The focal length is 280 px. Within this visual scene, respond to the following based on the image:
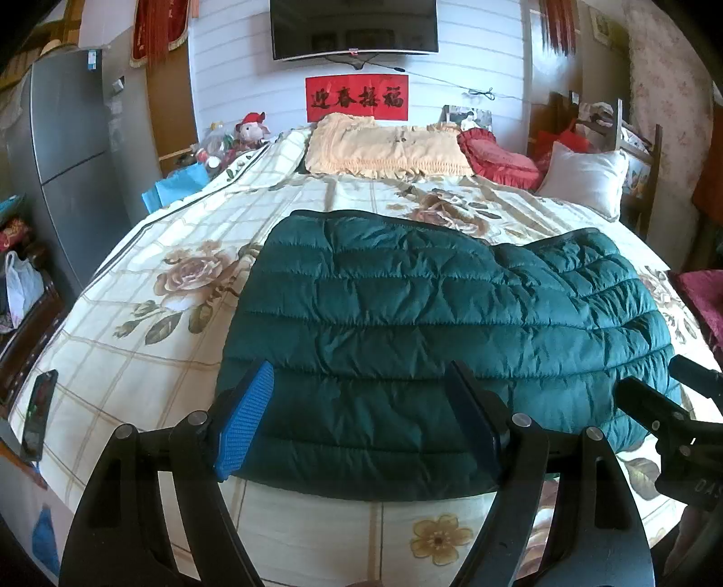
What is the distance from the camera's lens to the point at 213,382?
0.817 feet

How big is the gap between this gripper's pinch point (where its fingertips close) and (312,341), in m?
0.064

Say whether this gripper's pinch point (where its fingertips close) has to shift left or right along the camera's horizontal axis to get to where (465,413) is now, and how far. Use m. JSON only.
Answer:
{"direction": "right", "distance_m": 0.037}

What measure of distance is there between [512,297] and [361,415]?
0.138 meters

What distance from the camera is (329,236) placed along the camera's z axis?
0.263 m

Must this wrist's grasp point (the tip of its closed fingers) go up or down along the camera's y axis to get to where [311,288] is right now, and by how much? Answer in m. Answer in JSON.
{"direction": "up", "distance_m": 0.041}

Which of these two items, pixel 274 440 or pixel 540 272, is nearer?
pixel 274 440

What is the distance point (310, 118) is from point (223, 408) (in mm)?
1427

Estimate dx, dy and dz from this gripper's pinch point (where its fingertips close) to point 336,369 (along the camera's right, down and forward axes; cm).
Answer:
(-1.3, 1.2, 4.3)

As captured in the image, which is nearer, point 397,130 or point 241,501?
point 241,501

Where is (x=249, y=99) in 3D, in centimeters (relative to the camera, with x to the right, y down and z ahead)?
(-55.0, -100.0, 108.0)

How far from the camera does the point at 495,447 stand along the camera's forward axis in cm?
6.2

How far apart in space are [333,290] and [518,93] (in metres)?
1.503

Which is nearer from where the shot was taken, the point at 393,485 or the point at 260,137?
the point at 393,485

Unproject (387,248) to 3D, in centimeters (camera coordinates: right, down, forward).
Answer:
(2.6, -4.2, 24.2)

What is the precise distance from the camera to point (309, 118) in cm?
115.9

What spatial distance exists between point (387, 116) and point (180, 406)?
1.384 meters

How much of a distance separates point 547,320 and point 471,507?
0.153 meters

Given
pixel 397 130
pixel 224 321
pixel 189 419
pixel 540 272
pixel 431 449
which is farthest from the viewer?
pixel 397 130

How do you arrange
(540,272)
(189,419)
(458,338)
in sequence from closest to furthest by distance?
1. (189,419)
2. (458,338)
3. (540,272)

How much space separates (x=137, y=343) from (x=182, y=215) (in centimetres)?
41.3

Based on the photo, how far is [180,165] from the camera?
1.027 m

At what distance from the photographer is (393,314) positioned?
7.53 inches

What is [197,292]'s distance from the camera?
0.373 m

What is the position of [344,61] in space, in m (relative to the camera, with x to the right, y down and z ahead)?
(-0.062, -1.100, 0.963)

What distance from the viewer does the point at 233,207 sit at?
0.657 m

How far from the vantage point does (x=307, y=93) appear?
108.0 cm
